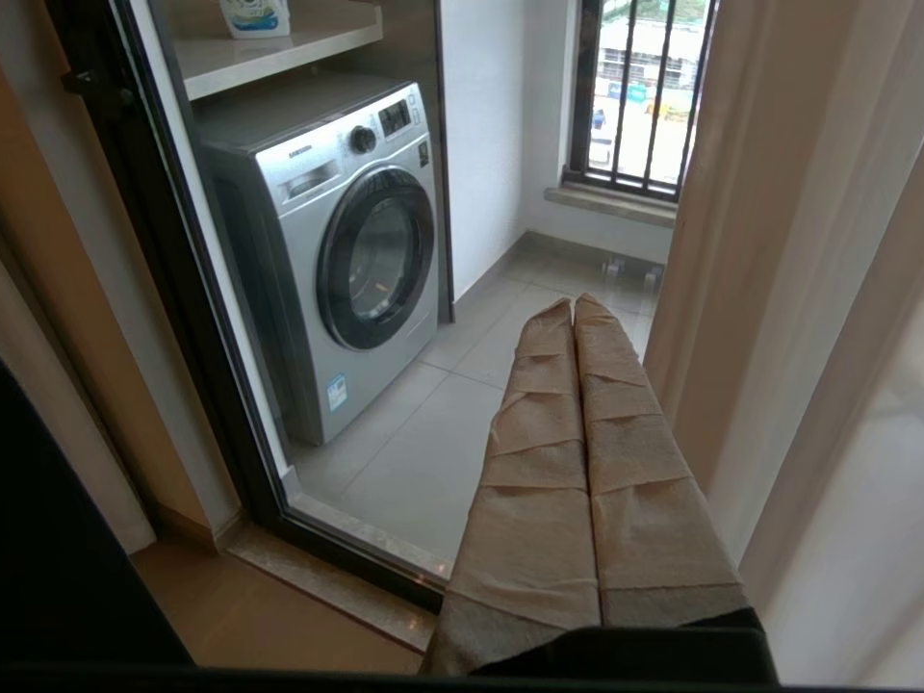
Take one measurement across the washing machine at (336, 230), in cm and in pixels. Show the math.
Physical size ~ 86.6 cm
Endpoints: (301, 75), (374, 398)
Size in the image = sqrt((374 - 301)**2 + (398 - 75)**2) = 331 px
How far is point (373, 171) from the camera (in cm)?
146.6
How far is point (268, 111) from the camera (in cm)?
134.3
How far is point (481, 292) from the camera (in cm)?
224.3
